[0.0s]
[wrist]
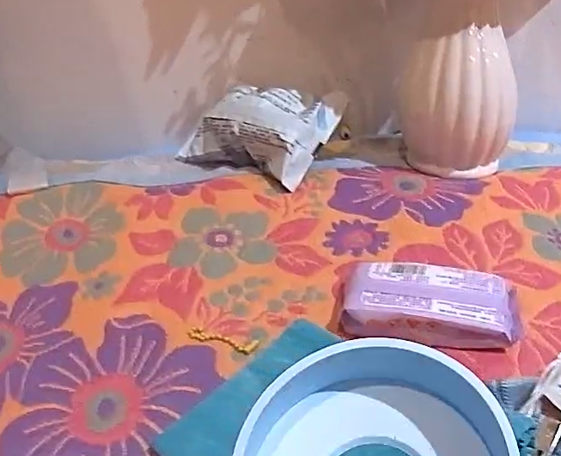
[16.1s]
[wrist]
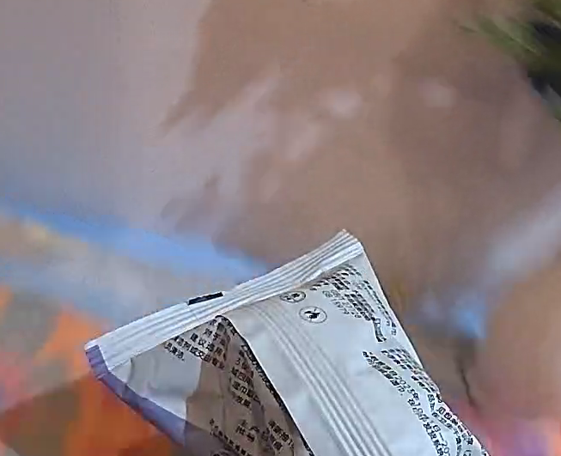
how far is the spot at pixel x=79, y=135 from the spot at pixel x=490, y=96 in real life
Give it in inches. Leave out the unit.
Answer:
9.7
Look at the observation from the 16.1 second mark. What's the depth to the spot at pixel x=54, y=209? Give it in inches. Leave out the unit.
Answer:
13.1
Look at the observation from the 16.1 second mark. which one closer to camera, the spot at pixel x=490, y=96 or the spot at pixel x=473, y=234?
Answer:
spot at pixel x=490, y=96
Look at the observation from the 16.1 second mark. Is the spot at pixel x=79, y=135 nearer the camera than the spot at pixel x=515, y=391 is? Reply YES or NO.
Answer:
NO
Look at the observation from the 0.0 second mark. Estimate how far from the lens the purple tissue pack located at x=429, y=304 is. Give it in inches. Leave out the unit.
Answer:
9.3
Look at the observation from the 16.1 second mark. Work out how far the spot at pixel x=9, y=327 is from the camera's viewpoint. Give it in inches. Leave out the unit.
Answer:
9.0
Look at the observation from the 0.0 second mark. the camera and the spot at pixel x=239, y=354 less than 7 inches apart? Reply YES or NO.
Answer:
NO
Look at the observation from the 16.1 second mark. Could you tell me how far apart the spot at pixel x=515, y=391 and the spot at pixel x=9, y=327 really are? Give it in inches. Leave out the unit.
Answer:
10.4
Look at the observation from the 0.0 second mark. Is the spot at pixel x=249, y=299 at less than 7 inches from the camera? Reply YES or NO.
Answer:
NO
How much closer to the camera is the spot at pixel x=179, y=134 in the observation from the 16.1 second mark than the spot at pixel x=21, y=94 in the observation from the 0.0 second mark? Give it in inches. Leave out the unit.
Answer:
5.3
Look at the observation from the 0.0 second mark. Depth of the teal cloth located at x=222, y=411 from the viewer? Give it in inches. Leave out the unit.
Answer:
8.1
